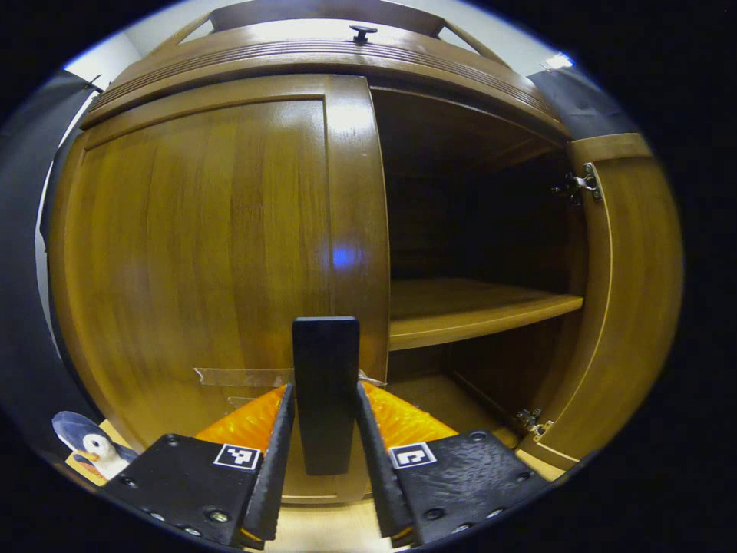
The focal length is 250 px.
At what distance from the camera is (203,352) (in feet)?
0.387

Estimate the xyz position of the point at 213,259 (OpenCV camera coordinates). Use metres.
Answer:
(-0.085, -0.011, 0.116)

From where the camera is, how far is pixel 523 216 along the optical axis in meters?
0.300

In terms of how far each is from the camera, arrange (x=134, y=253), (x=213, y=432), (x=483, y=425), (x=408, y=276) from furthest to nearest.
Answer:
(x=408, y=276) > (x=483, y=425) > (x=134, y=253) > (x=213, y=432)

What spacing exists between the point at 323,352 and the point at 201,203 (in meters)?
0.115

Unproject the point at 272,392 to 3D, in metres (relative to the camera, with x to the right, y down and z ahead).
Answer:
(-0.052, 0.075, 0.116)

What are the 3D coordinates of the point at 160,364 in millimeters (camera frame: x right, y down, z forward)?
(-136, 68, 110)

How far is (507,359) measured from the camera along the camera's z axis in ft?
1.112

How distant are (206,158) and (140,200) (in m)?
0.055

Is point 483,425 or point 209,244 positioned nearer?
point 209,244

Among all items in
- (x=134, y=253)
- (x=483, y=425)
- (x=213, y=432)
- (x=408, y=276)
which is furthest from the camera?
(x=408, y=276)

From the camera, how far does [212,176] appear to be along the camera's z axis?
0.110 meters

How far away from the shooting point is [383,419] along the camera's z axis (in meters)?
0.090

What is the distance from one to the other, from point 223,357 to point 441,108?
293mm

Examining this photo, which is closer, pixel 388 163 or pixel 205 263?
pixel 205 263

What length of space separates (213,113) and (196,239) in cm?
10.0

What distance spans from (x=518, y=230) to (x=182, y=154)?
400 millimetres

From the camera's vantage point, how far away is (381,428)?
8.3 centimetres

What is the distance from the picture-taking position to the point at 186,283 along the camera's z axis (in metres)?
0.113

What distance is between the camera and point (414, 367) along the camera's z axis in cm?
53.4

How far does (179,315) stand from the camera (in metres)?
0.113

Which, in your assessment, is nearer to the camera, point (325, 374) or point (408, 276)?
point (325, 374)

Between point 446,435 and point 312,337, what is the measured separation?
77 millimetres
